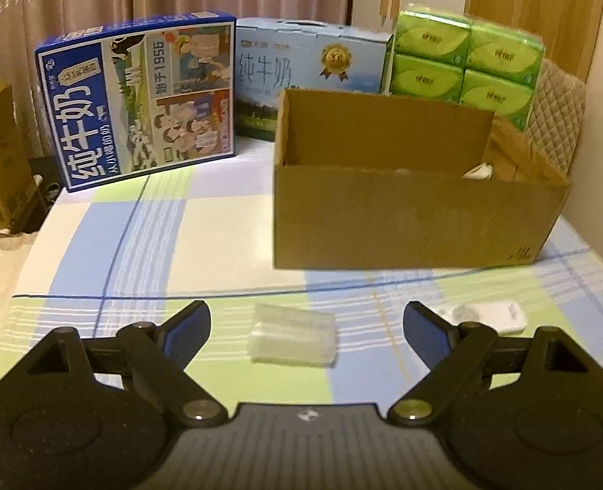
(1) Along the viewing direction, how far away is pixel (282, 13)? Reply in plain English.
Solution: Its depth is about 117.7 cm.
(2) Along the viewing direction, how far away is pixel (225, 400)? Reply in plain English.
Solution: Its depth is about 27.0 cm.
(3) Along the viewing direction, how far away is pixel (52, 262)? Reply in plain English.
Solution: Its depth is about 35.8 cm.
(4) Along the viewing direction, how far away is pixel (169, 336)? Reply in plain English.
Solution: Its depth is about 10.5 cm.
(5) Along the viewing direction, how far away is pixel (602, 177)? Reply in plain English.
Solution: Its depth is about 74.0 cm.
